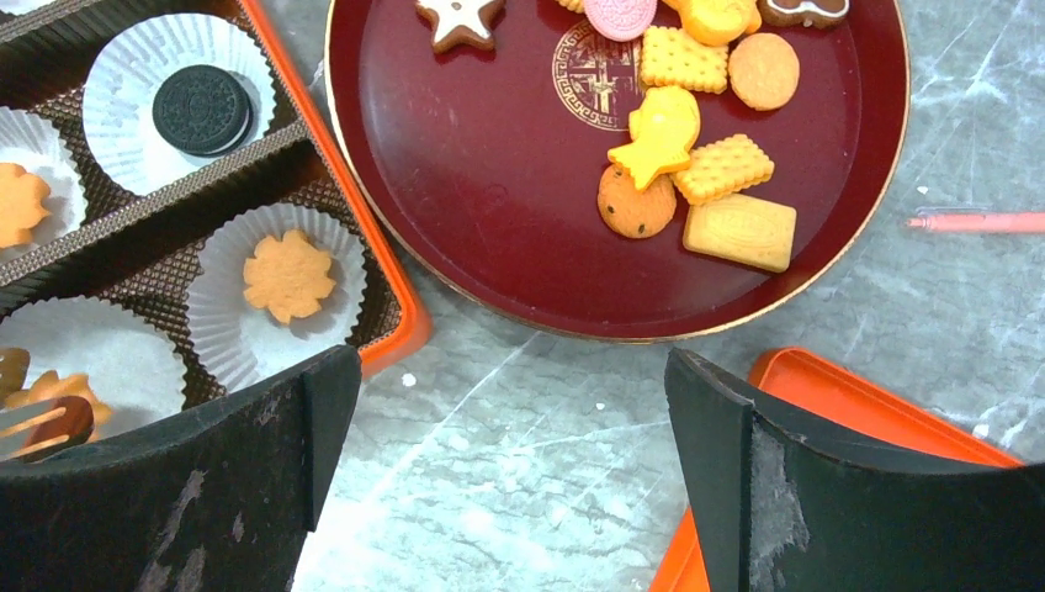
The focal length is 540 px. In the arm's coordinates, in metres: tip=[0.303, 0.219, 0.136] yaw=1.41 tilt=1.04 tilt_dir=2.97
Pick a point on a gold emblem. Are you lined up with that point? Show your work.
Gold emblem: at (593, 61)
Spot straight below the gripper: (518, 372)
Offset right in the picture ≈ 0.040 m
Offset up in the picture ≈ 0.170 m
Picture right, in the arm's axes = (cos(yaw), sin(yaw)) = (cos(1.41), sin(1.41)) = (0.160, 0.987)
Picture up, in the arm's axes = (-sin(yaw), cos(yaw)) = (-0.987, 0.160)
Move = offset right × picture right + offset up × picture up = 0.040 × (0.160, 0.987) + 0.170 × (-0.987, 0.160) = (-0.161, 0.067) m
Target = tip + move = (0.303, 0.219) + (-0.161, 0.067) = (0.142, 0.286) m
Length of the move = √((-0.161)² + 0.067²) = 0.174 m
Lined up (within 0.02 m)? 0.174 ≥ 0.02, so no
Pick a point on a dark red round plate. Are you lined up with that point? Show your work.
Dark red round plate: at (477, 130)
Spot straight below the gripper: (518, 372)
Offset right in the picture ≈ -0.022 m
Offset up in the picture ≈ 0.128 m
Picture right, in the arm's axes = (cos(yaw), sin(yaw)) = (cos(1.41), sin(1.41)) = (0.160, 0.987)
Picture up, in the arm's axes = (-sin(yaw), cos(yaw)) = (-0.987, 0.160)
Move = offset right × picture right + offset up × picture up = -0.022 × (0.160, 0.987) + 0.128 × (-0.987, 0.160) = (-0.130, -0.001) m
Target = tip + move = (0.303, 0.219) + (-0.130, -0.001) = (0.173, 0.218) m
Length of the move = √((-0.130)² + (-0.001)²) = 0.130 m
Lined up (within 0.02 m)? 0.130 ≥ 0.02, so no
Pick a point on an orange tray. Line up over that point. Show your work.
Orange tray: at (807, 381)
Spot straight below the gripper: (518, 372)
Offset right in the picture ≈ 0.150 m
Offset up in the picture ≈ -0.005 m
Picture right, in the arm's axes = (cos(yaw), sin(yaw)) = (cos(1.41), sin(1.41)) = (0.160, 0.987)
Picture up, in the arm's axes = (-sin(yaw), cos(yaw)) = (-0.987, 0.160)
Move = offset right × picture right + offset up × picture up = 0.150 × (0.160, 0.987) + (-0.005) × (-0.987, 0.160) = (0.029, 0.147) m
Target = tip + move = (0.303, 0.219) + (0.029, 0.147) = (0.332, 0.366) m
Length of the move = √(0.029² + 0.147²) = 0.150 m
Lined up before the move (within 0.02 m)? 0.150 ≥ 0.02, so no
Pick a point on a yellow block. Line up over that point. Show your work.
Yellow block: at (738, 227)
Spot straight below the gripper: (518, 372)
Offset right in the picture ≈ 0.114 m
Offset up in the picture ≈ 0.073 m
Picture right, in the arm's axes = (cos(yaw), sin(yaw)) = (cos(1.41), sin(1.41)) = (0.160, 0.987)
Picture up, in the arm's axes = (-sin(yaw), cos(yaw)) = (-0.987, 0.160)
Move = offset right × picture right + offset up × picture up = 0.114 × (0.160, 0.987) + 0.073 × (-0.987, 0.160) = (-0.054, 0.124) m
Target = tip + move = (0.303, 0.219) + (-0.054, 0.124) = (0.249, 0.343) m
Length of the move = √((-0.054)² + 0.124²) = 0.135 m
Lined up before the move (within 0.02 m)? 0.135 ≥ 0.02, so no
